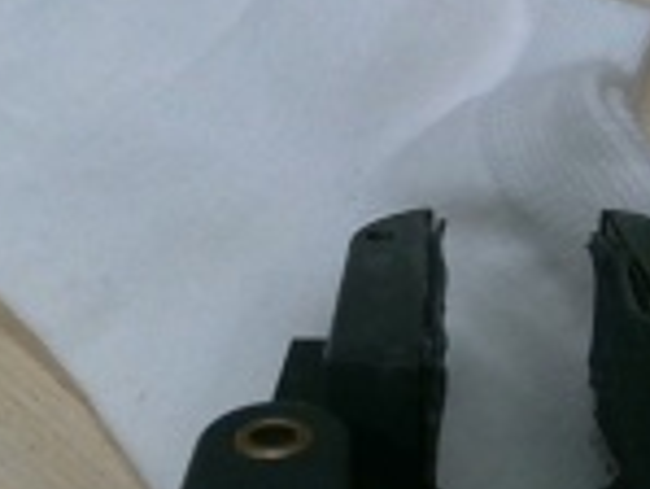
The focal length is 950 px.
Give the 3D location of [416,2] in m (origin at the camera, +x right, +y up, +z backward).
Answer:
(0.013, 0.032, -0.126)

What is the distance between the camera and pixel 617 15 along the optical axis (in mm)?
132

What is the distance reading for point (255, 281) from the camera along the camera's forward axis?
10.5 cm

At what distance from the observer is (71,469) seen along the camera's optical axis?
116 millimetres

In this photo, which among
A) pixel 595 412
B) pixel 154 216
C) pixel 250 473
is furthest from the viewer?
pixel 154 216

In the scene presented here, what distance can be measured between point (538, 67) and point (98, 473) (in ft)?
0.240

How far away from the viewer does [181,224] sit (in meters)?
0.112

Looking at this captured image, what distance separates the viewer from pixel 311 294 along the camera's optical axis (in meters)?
0.103

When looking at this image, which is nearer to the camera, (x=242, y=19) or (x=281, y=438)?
(x=281, y=438)

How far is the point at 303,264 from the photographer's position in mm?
106

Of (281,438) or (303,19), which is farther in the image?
(303,19)

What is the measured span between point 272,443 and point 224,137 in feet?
0.190

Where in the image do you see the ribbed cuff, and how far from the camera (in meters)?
(560, 168), 0.105 meters

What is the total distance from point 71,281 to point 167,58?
0.106ft

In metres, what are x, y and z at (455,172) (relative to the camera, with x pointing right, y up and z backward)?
(0.016, 0.008, -0.110)

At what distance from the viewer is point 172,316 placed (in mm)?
103

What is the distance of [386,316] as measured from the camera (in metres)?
0.079
